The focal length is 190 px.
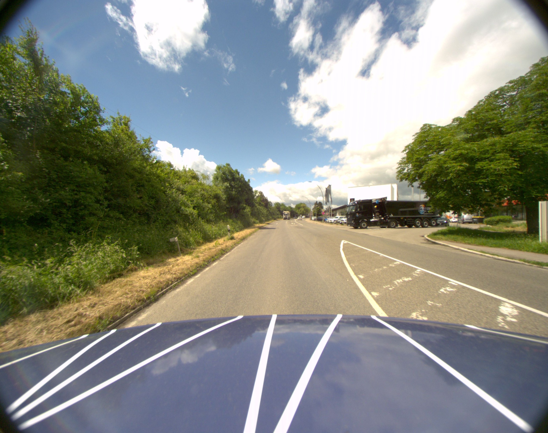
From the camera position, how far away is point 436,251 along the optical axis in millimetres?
9104

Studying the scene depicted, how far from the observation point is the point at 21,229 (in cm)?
586

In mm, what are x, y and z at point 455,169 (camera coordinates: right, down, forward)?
(9846, -2699, 10512)

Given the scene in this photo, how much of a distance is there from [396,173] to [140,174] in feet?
58.3

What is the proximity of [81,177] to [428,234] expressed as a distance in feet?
77.7

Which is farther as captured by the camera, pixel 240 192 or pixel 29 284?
pixel 240 192

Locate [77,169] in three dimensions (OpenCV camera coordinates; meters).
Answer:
(-7.03, -1.76, 6.86)

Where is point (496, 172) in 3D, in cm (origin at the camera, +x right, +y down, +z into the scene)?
(1191, -246, 1036)

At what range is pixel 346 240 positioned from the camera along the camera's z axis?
12.9m

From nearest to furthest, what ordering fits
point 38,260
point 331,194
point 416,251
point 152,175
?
point 38,260
point 416,251
point 152,175
point 331,194

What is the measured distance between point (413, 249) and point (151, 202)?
1408 cm

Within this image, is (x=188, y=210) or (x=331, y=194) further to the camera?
(x=331, y=194)

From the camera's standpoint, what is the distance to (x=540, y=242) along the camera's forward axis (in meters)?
8.75

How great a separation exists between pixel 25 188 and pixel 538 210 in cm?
2177

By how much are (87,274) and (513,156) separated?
1810cm

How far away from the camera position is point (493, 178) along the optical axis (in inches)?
386

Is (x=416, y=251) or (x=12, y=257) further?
(x=416, y=251)

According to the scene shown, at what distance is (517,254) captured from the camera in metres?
8.07

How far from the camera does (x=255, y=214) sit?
1737 inches

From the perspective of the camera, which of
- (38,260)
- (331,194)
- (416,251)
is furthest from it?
(331,194)

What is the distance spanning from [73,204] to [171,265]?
12.8ft

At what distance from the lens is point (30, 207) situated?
5715mm

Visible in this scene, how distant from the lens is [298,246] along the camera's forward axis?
1045cm
